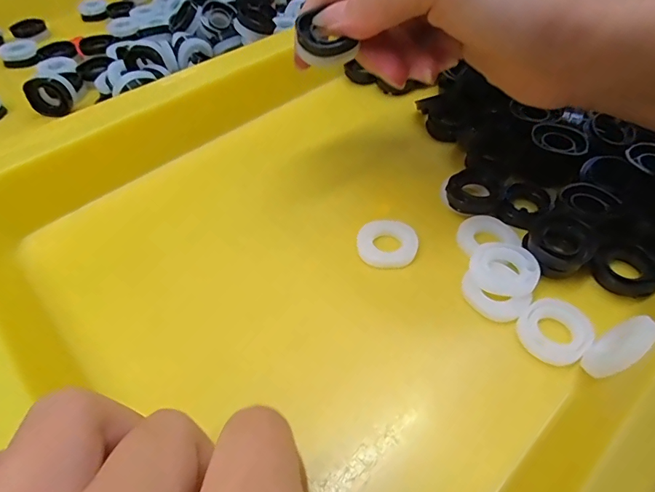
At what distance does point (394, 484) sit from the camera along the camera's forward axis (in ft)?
0.569

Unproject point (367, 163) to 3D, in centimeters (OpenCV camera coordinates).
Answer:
(2.1, -4.5, 23.8)

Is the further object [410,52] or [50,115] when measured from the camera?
[50,115]

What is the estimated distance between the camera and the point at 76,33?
15.16 inches

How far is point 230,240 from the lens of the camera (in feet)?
0.746

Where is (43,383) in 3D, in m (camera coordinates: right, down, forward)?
(-0.092, 0.044, 0.142)

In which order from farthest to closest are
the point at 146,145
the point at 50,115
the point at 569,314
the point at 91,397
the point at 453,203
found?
the point at 50,115 > the point at 146,145 > the point at 453,203 > the point at 569,314 > the point at 91,397

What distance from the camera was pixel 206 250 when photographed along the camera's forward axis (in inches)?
8.79

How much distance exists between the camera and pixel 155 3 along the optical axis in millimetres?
382

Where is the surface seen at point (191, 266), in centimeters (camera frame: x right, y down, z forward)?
(-6.7, 1.0, 21.9)

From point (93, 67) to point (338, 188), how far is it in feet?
0.675

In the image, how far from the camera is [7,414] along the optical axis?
0.421 feet

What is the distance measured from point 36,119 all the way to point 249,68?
14.9 centimetres

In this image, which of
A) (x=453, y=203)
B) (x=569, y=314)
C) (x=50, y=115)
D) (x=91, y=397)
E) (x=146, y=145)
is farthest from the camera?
(x=50, y=115)

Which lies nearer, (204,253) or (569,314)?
(569,314)

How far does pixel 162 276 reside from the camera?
0.212m

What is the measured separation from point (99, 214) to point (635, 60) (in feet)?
0.726

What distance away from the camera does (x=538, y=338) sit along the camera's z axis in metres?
0.161

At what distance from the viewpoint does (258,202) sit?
0.761ft

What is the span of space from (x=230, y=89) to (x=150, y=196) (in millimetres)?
72

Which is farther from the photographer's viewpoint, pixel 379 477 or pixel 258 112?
pixel 258 112

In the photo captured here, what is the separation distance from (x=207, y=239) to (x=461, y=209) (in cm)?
12.5

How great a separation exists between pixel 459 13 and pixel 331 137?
10.6cm
